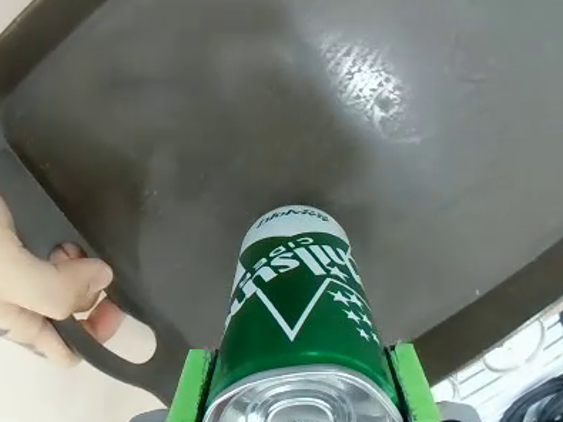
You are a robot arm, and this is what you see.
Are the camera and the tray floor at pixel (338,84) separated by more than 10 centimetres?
yes
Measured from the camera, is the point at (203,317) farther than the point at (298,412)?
yes
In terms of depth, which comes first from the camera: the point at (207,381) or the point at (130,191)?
the point at (207,381)
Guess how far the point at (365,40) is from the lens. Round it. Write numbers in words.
twenty-five centimetres
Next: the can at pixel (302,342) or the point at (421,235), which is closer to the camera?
the can at pixel (302,342)
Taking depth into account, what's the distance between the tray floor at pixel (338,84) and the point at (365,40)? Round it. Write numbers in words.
three centimetres
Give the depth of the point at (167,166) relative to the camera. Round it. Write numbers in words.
twenty-seven centimetres
